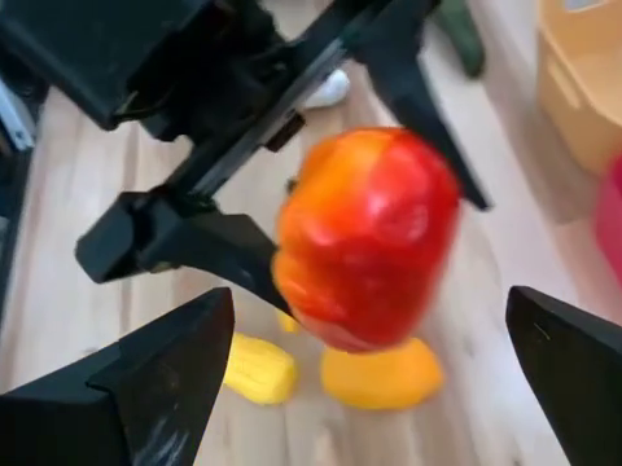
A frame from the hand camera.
Estimate the distance between the camera and the surface at column 399, row 404. Give it in mm. No need to be exact. Spell it out.
two hundred fifty-two millimetres

Is the surface at column 152, row 162 or the surface at column 296, row 95 the nearer one?
the surface at column 296, row 95

How far back from the lens is the surface at column 30, row 130 (mm)? No need to be exact. Spell it out.
five hundred twenty-two millimetres

What depth would a depth sensor at the camera report for the surface at column 134, row 364 (mm)? No need to be exact. Spell it out.
sixty-eight millimetres

distance the surface at column 134, row 364 and the surface at column 399, row 404
Give it in mm. No need to be exact. Spell it out.
two hundred eighteen millimetres

What's the camera's distance to the surface at column 52, row 245 (mm)? No need to be exact. Spell it out.
four hundred forty-three millimetres

